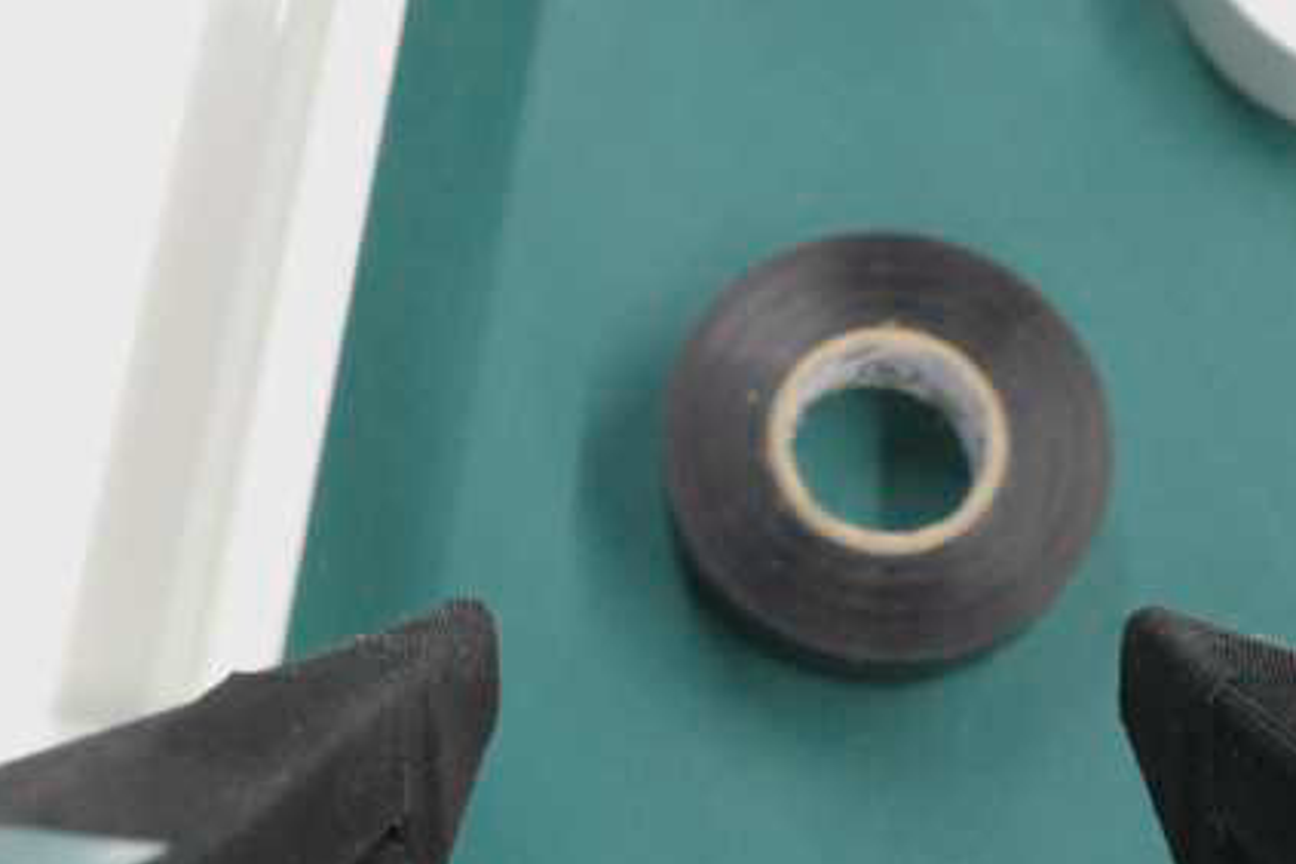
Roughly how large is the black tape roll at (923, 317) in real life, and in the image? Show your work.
Actual span ≈ 6.8 cm
Edge pixels: (669, 453), (1110, 453)
Span in the image = 1110 − 669 = 441 px
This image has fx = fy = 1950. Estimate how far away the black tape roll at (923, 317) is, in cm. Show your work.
Distance from the camera = focal length × actual span / span in the image = 1950 × 6.8 / 441 = 30.1 cm
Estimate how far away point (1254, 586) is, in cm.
31.5
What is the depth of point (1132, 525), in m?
0.317
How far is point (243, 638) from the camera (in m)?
0.258
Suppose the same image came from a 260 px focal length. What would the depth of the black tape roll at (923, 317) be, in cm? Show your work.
Distance from the camera = focal length × actual span / span in the image = 260 × 6.8 / 441 = 4.0 cm
